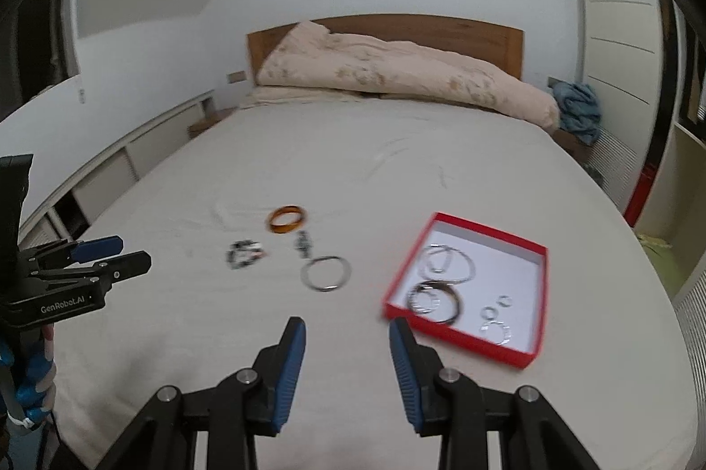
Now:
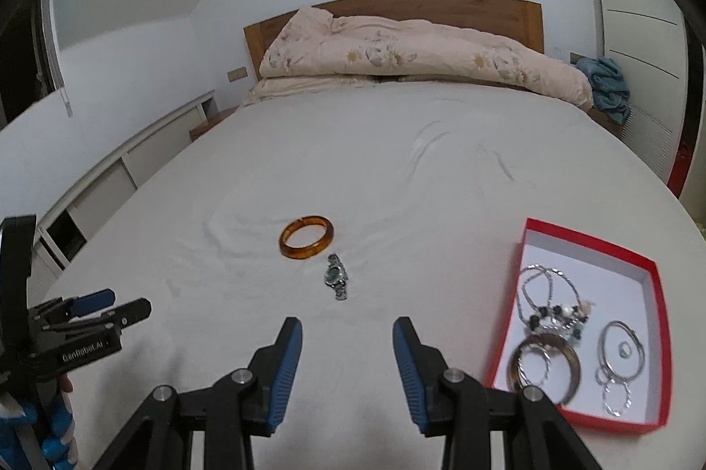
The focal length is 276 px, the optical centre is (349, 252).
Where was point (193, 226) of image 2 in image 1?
[199, 209]
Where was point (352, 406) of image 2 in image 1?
[302, 317]
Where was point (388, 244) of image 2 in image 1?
[339, 226]
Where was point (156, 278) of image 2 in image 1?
[170, 244]
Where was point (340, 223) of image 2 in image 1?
[311, 211]
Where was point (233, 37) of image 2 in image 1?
[236, 41]
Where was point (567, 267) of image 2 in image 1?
[469, 248]
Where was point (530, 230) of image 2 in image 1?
[439, 221]
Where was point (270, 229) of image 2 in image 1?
[259, 213]
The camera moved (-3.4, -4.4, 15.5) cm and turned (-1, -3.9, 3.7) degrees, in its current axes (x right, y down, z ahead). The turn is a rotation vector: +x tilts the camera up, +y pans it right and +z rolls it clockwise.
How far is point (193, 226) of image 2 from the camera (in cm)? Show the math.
Match in image 1: (199, 209)
Lens distortion: too large to triangulate
Depth by eye ≈ 44.5 cm
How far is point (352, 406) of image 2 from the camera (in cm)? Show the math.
Match in image 1: (302, 317)
Lens distortion: too large to triangulate
Depth by eye ≈ 20.0 cm
